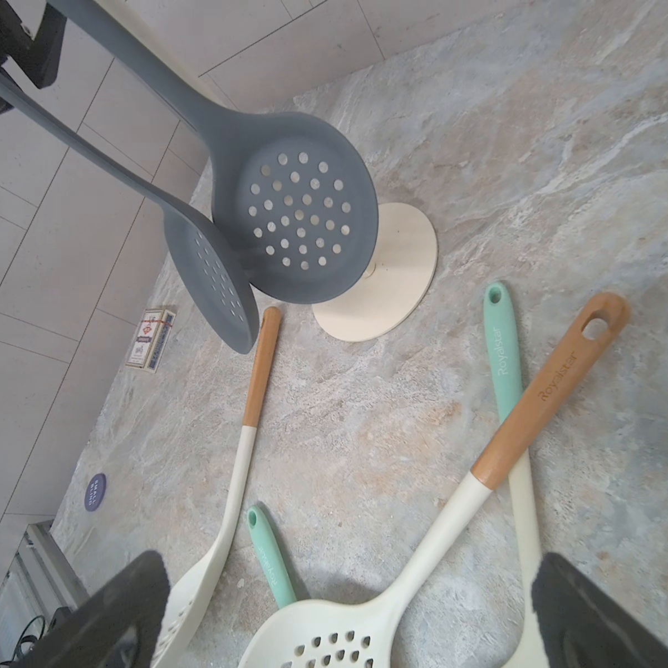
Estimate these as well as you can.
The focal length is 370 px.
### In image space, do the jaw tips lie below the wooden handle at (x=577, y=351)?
Yes.

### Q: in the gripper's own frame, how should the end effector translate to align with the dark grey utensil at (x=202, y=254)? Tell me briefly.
Slide 0.091 m to the left and 0.036 m up.

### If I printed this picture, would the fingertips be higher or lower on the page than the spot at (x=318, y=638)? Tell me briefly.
In the picture, the fingertips appear higher than the spot at (x=318, y=638).

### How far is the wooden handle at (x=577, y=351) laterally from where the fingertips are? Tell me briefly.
0.130 m to the right or so.

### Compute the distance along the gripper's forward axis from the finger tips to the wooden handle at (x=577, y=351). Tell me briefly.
0.131 m or so.

